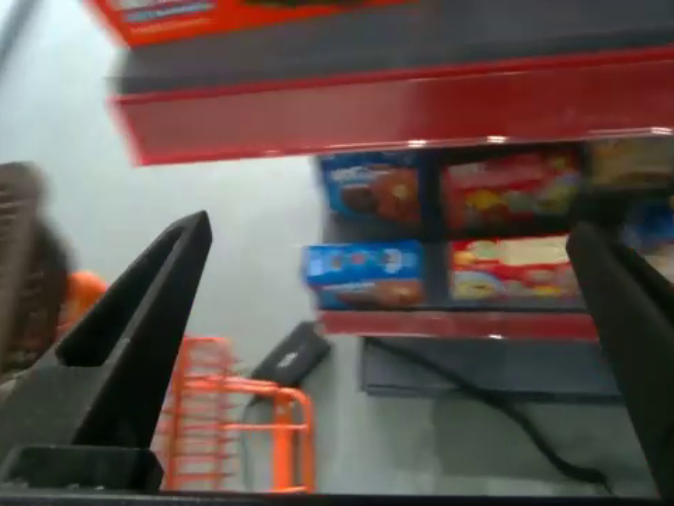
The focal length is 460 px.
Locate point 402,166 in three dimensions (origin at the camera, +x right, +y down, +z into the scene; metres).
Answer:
(0.080, -0.107, 0.564)

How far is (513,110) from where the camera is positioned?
20.5cm

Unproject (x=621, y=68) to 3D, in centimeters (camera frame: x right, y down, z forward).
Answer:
(11.6, -7.5, 18.3)

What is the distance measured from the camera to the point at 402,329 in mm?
619

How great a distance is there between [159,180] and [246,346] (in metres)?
0.643

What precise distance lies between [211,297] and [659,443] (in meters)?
1.231

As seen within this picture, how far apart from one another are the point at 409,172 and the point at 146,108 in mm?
380

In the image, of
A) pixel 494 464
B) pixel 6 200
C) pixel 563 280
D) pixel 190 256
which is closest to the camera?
pixel 190 256

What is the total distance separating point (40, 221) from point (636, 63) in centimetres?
34.1

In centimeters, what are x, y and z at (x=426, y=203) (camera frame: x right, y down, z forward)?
(12.1, -6.8, 61.9)

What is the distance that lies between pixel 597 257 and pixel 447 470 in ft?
3.056

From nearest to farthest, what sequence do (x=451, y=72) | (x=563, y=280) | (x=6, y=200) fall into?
(x=451, y=72) → (x=6, y=200) → (x=563, y=280)

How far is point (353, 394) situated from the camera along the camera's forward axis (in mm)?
1028

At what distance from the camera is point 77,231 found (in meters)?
1.459

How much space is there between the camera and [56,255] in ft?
1.057

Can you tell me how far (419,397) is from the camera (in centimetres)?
96.9

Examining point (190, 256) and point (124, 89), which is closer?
point (190, 256)

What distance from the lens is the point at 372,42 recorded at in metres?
0.214

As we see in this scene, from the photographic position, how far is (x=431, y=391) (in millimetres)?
947

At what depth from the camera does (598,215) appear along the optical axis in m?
0.567

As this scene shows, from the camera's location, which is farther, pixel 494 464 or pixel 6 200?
pixel 494 464

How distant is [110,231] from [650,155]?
1.405 m

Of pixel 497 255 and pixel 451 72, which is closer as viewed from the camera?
pixel 451 72
